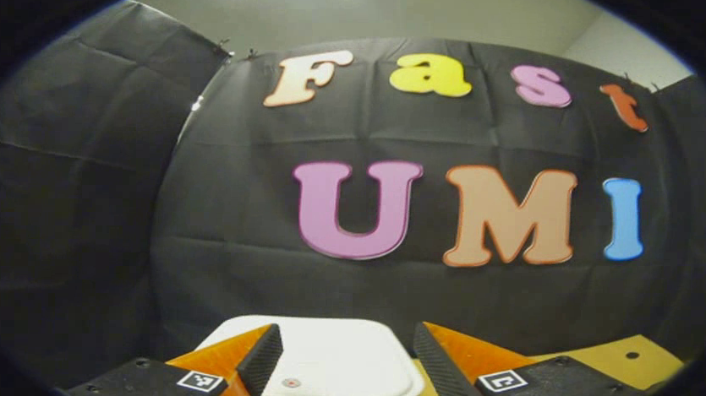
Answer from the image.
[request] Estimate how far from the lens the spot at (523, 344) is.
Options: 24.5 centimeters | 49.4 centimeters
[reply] 49.4 centimeters
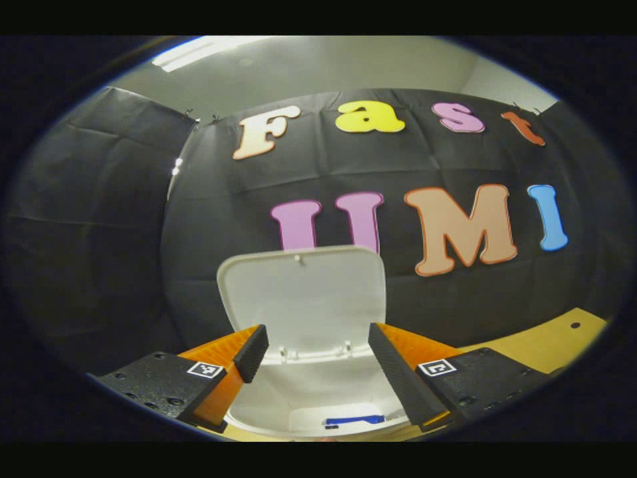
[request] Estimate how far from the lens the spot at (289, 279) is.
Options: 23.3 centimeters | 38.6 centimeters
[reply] 23.3 centimeters
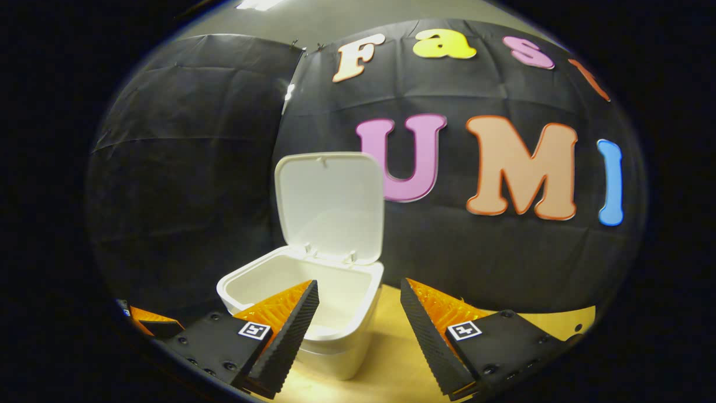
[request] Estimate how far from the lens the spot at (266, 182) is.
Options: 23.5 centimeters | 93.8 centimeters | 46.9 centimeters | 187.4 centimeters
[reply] 93.8 centimeters
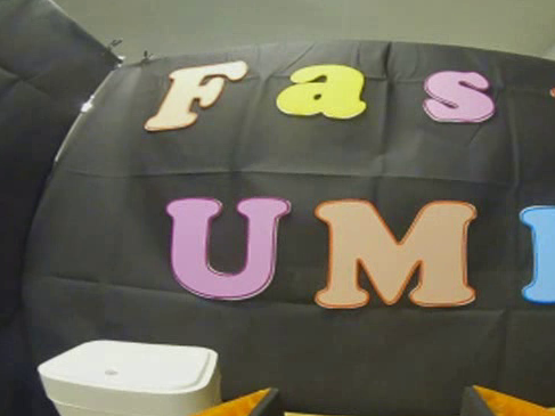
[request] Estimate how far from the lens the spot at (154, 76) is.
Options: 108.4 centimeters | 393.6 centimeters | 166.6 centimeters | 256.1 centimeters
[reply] 108.4 centimeters
